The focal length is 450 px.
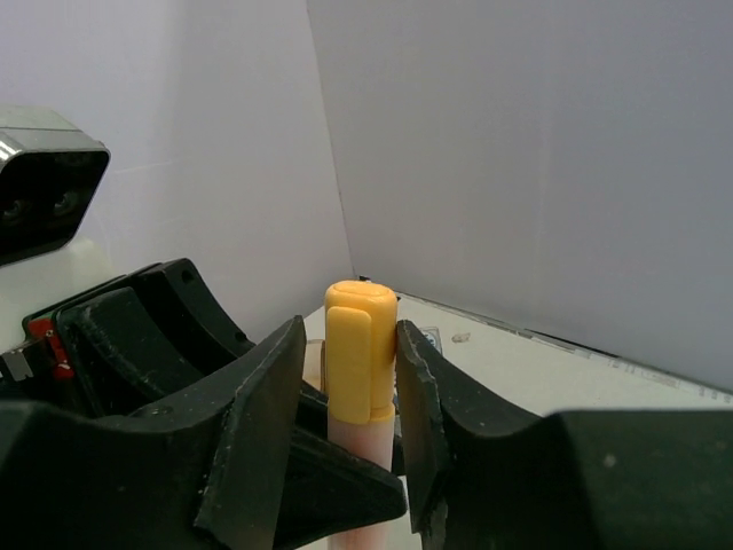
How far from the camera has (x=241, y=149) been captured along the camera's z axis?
2.237ft

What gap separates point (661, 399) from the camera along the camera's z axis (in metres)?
0.55

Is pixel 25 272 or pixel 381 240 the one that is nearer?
pixel 25 272

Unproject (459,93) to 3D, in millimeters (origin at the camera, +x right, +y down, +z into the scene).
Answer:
(128, -259, 614)

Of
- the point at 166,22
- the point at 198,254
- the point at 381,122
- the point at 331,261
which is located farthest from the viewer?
the point at 331,261

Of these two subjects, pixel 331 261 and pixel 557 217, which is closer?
pixel 557 217

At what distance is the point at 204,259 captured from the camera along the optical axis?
2.245ft

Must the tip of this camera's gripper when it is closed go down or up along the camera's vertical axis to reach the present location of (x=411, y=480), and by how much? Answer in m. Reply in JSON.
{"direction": "down", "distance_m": 0.026}

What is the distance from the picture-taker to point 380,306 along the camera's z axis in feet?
0.43

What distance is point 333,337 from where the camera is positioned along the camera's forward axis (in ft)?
0.45

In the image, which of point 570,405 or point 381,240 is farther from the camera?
point 381,240

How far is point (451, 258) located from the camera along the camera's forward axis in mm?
758

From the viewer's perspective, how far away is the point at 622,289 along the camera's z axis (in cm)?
59.4

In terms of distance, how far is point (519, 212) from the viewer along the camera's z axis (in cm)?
63.9

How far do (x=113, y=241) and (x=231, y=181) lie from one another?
0.19 m

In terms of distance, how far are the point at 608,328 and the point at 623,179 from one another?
21.9 cm

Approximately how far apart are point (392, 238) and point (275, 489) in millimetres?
735

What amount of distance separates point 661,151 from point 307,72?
1.733 ft

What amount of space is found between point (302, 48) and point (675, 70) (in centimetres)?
52.0

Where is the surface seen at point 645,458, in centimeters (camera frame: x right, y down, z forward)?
(2.0, 1.3, 3.2)

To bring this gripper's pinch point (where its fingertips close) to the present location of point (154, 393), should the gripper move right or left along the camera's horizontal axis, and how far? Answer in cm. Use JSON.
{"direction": "left", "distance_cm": 5.5}

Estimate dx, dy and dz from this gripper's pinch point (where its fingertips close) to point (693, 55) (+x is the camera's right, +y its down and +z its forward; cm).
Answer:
(32.8, -23.9, 28.8)

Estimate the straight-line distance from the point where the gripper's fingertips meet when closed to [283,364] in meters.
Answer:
0.04

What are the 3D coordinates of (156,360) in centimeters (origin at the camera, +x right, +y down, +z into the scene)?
(-6.5, 2.4, 13.7)

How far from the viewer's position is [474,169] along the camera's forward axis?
653mm

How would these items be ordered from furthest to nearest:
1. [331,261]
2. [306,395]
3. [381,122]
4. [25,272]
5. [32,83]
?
1. [331,261]
2. [381,122]
3. [32,83]
4. [306,395]
5. [25,272]

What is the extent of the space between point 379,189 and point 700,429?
30.55 inches
